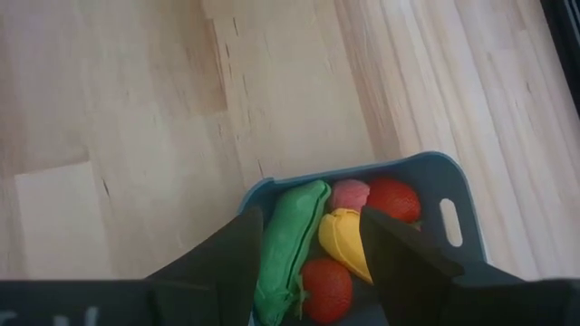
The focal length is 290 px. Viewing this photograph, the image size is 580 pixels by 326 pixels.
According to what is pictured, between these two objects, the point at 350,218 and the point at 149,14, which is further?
the point at 149,14

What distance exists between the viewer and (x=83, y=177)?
7.10 inches

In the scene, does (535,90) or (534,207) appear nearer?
(534,207)

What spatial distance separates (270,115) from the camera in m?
0.223

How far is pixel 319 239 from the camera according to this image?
0.628ft

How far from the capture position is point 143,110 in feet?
0.646

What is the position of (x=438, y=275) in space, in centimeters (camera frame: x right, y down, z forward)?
(3.2, 2.3, 6.1)

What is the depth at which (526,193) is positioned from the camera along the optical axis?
0.953 ft

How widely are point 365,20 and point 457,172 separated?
16.0cm

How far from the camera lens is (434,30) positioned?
0.287 m

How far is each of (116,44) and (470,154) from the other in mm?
309

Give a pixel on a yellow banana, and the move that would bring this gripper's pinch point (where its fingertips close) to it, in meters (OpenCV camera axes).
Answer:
(343, 239), offset (0.024, 0.028, 0.073)

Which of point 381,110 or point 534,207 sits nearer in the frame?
point 381,110

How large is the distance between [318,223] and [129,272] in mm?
121

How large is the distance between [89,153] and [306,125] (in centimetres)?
15.0

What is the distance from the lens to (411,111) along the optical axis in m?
0.264

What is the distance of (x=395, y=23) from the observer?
274 millimetres

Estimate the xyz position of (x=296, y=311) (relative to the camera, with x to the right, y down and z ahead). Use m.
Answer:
(0.006, 0.092, 0.182)
